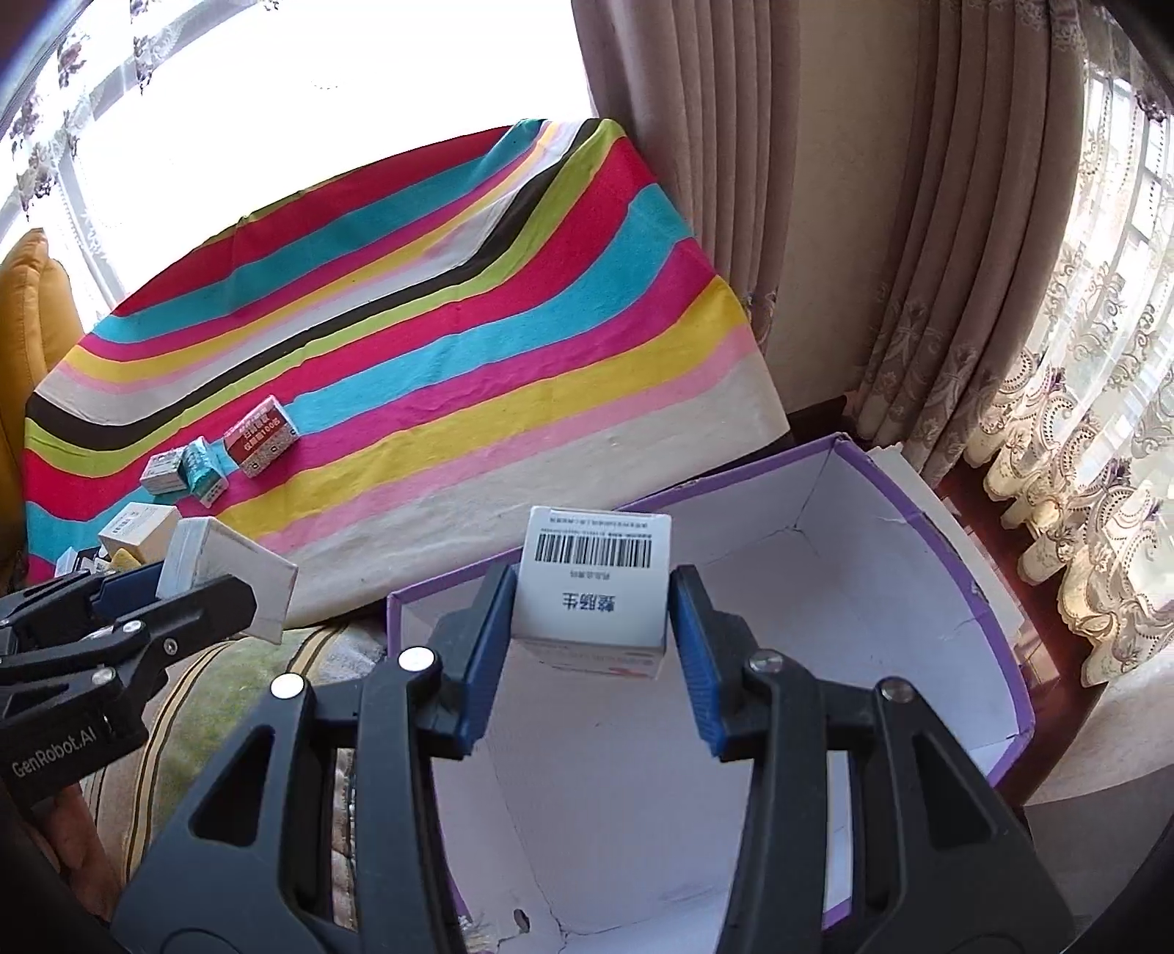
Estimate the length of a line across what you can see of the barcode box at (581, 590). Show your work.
Real size ≈ 3.9 cm
Opposite edges: (516, 586), (667, 597)
Size in the image = sqrt((667 - 516)^2 + (597 - 586)^2) = 151 px
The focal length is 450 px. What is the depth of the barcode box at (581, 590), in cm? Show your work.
Distance from the camera = focal length * real size / size in the image = 450 * 3.9 / 151 = 11.6 cm
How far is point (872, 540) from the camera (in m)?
0.261
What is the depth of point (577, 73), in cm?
52.6
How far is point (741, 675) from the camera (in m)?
0.075
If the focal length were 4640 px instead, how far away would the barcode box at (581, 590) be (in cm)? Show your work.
Distance from the camera = focal length * real size / size in the image = 4640 * 3.9 / 151 = 119.8 cm
